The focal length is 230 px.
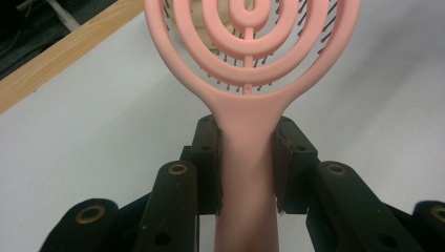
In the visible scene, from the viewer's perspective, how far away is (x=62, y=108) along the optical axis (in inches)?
10.30

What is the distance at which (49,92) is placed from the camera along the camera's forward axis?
277 millimetres

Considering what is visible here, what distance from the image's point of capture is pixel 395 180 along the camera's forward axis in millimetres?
176

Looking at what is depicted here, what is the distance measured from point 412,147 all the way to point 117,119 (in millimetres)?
275

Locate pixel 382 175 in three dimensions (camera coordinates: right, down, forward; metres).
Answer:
(0.128, 0.039, 0.179)

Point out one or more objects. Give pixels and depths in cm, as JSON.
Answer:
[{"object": "brush handle", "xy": [247, 158], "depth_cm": 7.5}]

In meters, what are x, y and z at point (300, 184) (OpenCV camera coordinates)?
(0.023, 0.017, 0.066)

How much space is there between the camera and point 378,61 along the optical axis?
228mm

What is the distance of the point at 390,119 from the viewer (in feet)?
0.650

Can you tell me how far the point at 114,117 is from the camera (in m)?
0.245

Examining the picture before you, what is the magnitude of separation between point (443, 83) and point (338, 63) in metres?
0.090

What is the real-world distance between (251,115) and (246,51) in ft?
0.065

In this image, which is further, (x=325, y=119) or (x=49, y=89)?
(x=49, y=89)

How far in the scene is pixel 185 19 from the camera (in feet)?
0.220

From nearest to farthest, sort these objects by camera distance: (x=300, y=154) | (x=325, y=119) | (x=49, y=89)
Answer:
(x=300, y=154) < (x=325, y=119) < (x=49, y=89)

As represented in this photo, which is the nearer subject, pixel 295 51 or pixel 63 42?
pixel 295 51

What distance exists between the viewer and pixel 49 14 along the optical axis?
4.732ft

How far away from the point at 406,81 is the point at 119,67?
308 millimetres
